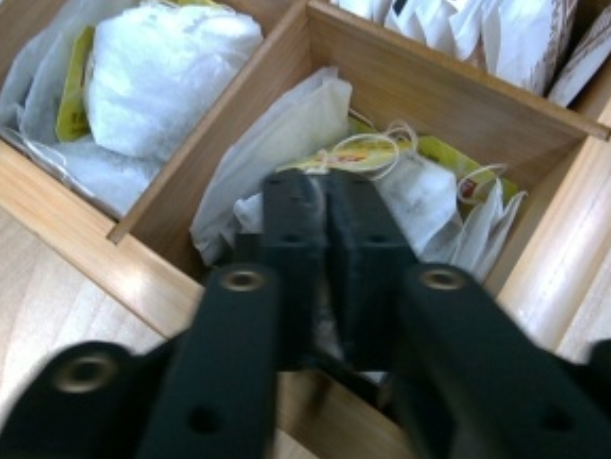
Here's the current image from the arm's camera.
The range from the camera to the spot at pixel <130, 183> is 127 mm.
The segment joining the spot at pixel <230, 215> and the spot at pixel <427, 66> has a length of 55 mm.
Of the spot at pixel <315, 130> and the spot at pixel <542, 304>, the camera is farther from the spot at pixel <315, 130>.
The Euclidean distance from the spot at pixel <416, 188> to the spot at pixel <13, 22> measures 114 mm.
The distance from the camera to the spot at pixel <13, 22> comes out to 117 mm.
The range from the camera to the spot at pixel <416, 188> is 110 mm.
